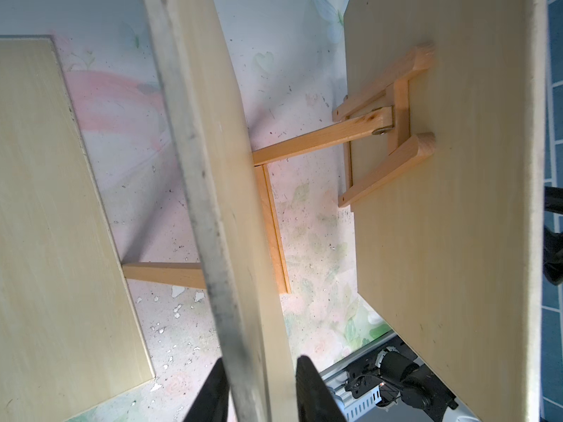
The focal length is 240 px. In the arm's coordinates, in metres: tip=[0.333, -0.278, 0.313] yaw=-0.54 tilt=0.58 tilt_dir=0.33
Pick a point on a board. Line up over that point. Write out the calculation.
Board: pixel (39, 349)
Spot straight below the gripper: (263, 360)
Offset right in the picture ≈ -0.185 m
Offset up in the picture ≈ -0.103 m (as if seen from straight overhead; perspective puts the point's pixel above the landing spot)
Picture right, in the arm's axes = (cos(yaw), sin(yaw)) = (cos(-0.54), sin(-0.54)) = (0.858, -0.514)
Picture up, in the arm's axes = (-sin(yaw), cos(yaw)) = (0.514, 0.858)
Move = offset right × picture right + offset up × picture up = -0.185 × (0.858, -0.514) + (-0.103) × (0.514, 0.858) = (-0.212, 0.007) m
Goal = tip + move = (0.333, -0.278) + (-0.212, 0.007) = (0.121, -0.271) m
Length of the move = √((-0.212)² + 0.007²) = 0.212 m
Lined up before the move (within 0.02 m)? 0.212 ≥ 0.02, so no
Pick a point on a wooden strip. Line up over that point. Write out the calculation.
Wooden strip: pixel (417, 148)
Spot straight below the gripper: (263, 360)
Offset right in the picture ≈ 0.162 m
Offset up in the picture ≈ 0.107 m
Picture right, in the arm's axes = (cos(yaw), sin(yaw)) = (cos(-0.54), sin(-0.54)) = (0.858, -0.514)
Picture up, in the arm's axes = (-sin(yaw), cos(yaw)) = (0.514, 0.858)
Move = offset right × picture right + offset up × picture up = 0.162 × (0.858, -0.514) + 0.107 × (0.514, 0.858) = (0.194, 0.009) m
Goal = tip + move = (0.333, -0.278) + (0.194, 0.009) = (0.527, -0.269) m
Length of the move = √(0.194² + 0.009²) = 0.194 m
Lined up before the move (within 0.02 m)? 0.194 ≥ 0.02, so no
